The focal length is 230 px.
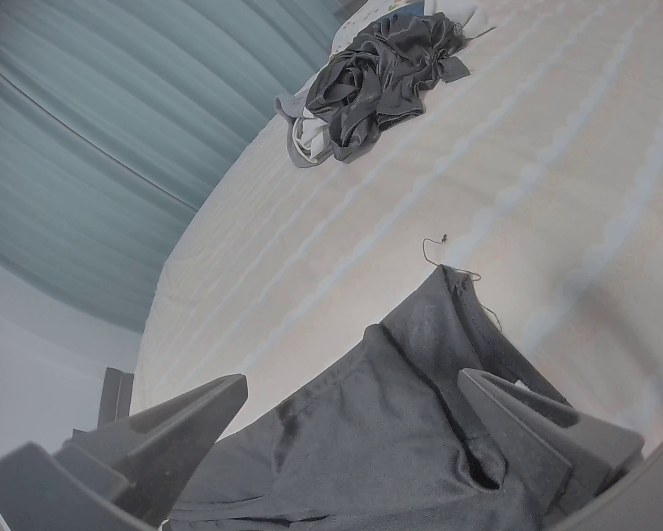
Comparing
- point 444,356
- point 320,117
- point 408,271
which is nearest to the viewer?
point 444,356

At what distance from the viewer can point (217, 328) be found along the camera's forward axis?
0.37 metres

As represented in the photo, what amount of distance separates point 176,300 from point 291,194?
0.57 m

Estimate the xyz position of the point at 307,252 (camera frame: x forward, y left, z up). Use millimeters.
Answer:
(287, 29, 16)

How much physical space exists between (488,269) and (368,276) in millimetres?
102

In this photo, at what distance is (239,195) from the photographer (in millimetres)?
652

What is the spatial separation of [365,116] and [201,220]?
3.044 ft

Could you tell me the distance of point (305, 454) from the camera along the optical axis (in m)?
0.16

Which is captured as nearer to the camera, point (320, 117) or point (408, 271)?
point (408, 271)

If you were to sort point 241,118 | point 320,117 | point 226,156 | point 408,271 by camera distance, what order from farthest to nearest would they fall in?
point 226,156 > point 241,118 > point 320,117 > point 408,271

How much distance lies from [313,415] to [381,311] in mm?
106

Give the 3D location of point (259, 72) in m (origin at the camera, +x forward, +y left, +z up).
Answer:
(1.101, 0.447, 1.133)

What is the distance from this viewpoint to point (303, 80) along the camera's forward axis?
3.945 feet

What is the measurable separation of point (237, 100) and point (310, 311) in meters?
1.50

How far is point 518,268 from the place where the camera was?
0.408ft

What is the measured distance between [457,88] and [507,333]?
30.8 centimetres

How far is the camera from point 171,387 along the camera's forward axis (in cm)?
43.5

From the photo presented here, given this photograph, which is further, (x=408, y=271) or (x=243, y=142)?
(x=243, y=142)

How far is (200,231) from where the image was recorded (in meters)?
0.86

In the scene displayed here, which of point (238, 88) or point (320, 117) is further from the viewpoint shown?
point (238, 88)

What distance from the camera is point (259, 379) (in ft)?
0.81

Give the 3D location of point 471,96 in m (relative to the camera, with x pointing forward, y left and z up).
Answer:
(0.211, -0.166, 0.204)

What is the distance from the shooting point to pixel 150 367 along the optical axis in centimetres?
64.9
